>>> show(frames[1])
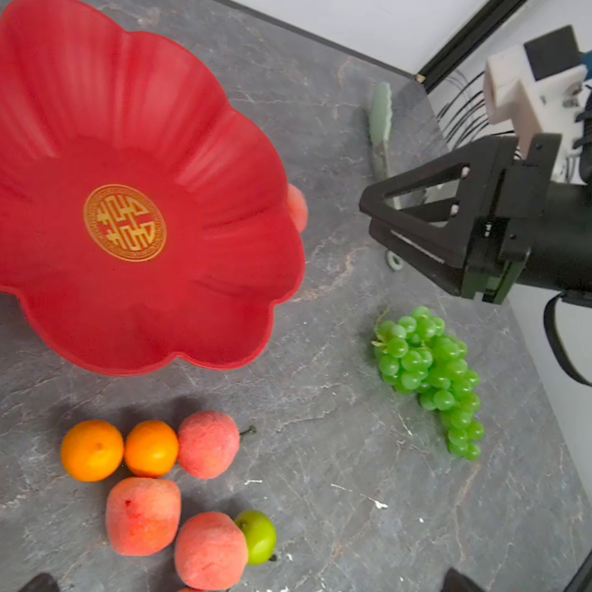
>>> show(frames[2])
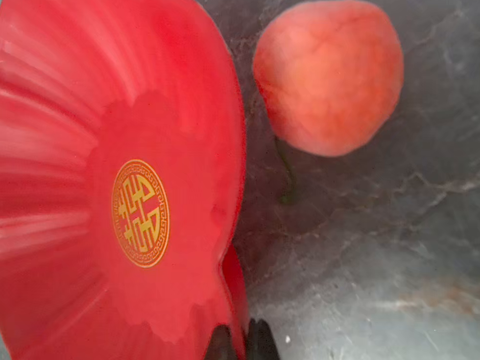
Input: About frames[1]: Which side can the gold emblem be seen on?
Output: left
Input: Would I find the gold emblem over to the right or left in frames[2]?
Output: left
